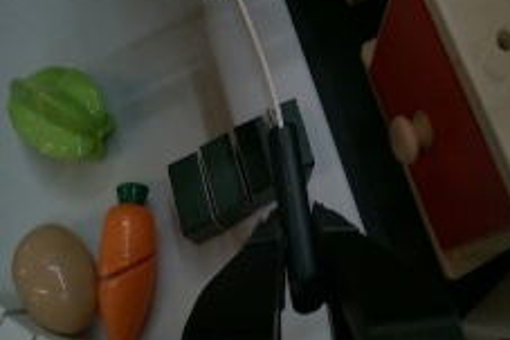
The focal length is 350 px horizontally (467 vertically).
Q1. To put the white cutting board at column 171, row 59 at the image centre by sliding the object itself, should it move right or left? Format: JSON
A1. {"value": "right"}

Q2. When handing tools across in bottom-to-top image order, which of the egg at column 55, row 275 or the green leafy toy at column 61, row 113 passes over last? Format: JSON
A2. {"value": "the green leafy toy"}

